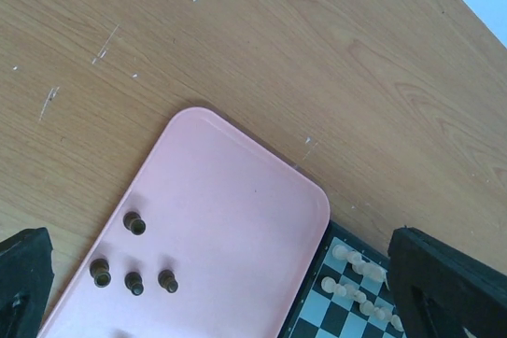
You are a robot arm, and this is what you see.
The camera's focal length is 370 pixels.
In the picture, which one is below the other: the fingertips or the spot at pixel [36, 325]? The spot at pixel [36, 325] appears below the fingertips in the picture.
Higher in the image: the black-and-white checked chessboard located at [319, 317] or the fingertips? The fingertips are higher in the image.
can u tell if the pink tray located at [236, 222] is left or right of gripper Right.
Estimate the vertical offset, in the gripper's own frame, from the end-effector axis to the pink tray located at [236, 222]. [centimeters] Shift 19.0 centimeters down.
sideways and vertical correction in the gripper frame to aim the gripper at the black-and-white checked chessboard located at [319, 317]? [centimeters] Go 11.2 centimeters right and 30.0 centimeters down.
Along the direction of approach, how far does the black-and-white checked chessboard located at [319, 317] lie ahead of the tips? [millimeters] Still 203 millimeters.
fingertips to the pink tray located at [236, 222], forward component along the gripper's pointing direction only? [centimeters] 23.3 centimeters from the fingertips.
